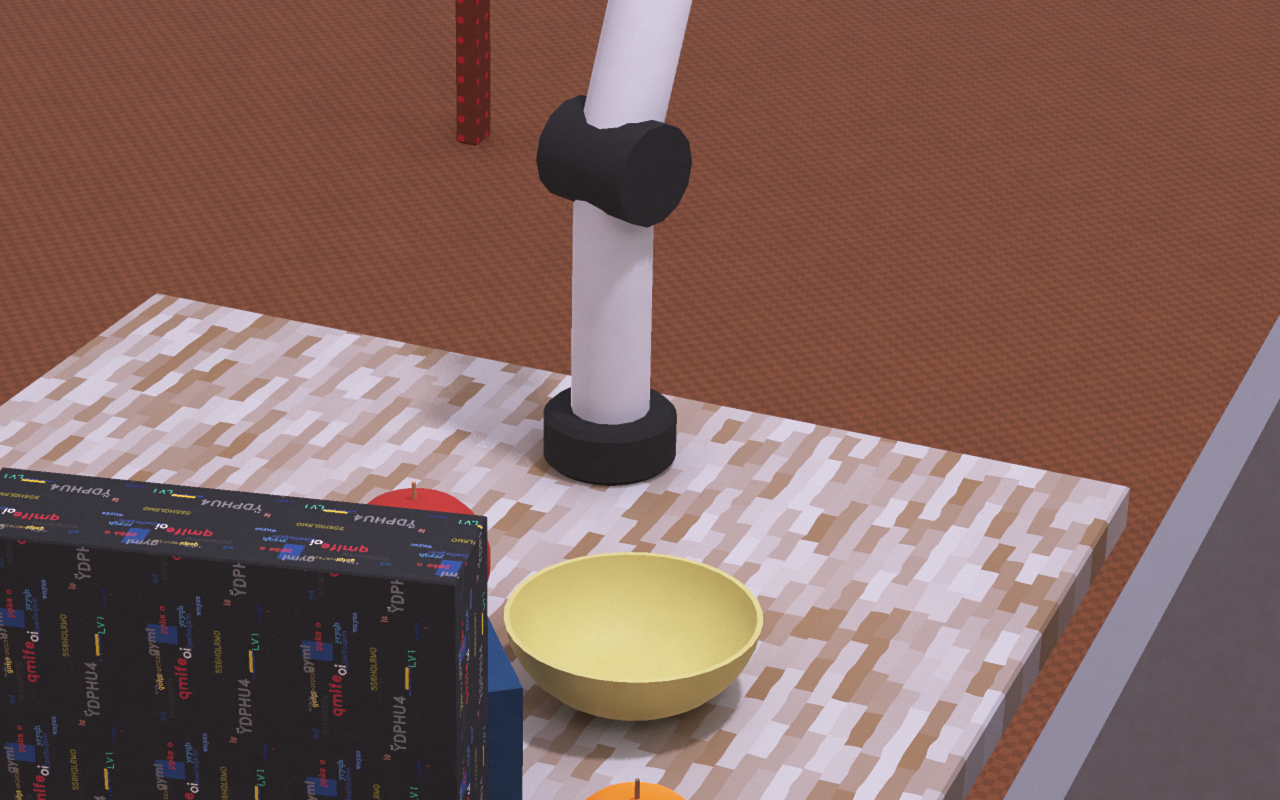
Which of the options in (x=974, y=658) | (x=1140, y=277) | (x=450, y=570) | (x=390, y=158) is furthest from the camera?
(x=390, y=158)

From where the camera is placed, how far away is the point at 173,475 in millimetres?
1897

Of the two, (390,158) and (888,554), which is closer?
(888,554)

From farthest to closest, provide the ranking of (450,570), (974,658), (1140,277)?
(1140,277)
(974,658)
(450,570)

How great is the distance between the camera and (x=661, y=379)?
3.62 meters

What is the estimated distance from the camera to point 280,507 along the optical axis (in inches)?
47.72

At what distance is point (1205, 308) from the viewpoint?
3825mm

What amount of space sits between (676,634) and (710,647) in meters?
0.03

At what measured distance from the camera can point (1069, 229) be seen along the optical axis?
4040 mm

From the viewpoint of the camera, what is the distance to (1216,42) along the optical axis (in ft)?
15.42

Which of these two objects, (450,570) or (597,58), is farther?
(597,58)

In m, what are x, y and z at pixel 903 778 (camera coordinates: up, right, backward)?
(-0.195, 0.136, -1.611)

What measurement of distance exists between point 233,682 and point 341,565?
0.225 ft

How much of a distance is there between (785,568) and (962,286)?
6.893 feet

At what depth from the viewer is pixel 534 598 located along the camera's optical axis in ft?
5.58

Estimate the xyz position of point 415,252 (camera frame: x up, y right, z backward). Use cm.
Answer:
(18.6, -28.2, -393.5)

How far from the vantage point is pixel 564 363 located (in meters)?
3.65

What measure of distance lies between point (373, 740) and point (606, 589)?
0.54 m

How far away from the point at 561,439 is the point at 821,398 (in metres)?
1.71

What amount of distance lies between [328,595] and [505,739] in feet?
1.34

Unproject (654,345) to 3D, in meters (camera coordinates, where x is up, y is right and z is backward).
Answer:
(0.064, 0.017, -3.700)

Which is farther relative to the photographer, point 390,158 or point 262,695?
point 390,158

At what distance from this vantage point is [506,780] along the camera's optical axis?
1.58m
